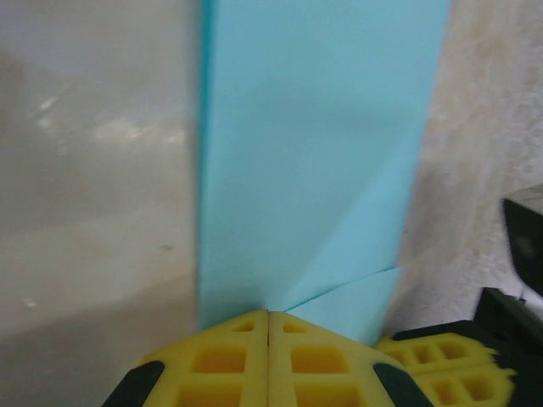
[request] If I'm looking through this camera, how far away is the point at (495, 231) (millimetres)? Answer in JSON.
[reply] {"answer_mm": 290}
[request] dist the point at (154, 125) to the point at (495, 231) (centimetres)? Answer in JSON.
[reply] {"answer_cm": 32.0}
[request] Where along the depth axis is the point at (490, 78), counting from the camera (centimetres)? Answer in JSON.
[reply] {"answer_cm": 18.9}
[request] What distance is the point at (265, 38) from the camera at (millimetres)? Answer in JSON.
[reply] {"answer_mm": 76}
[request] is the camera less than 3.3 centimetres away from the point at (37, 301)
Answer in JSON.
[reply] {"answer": false}
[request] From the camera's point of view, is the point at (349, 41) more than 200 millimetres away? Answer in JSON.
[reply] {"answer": false}
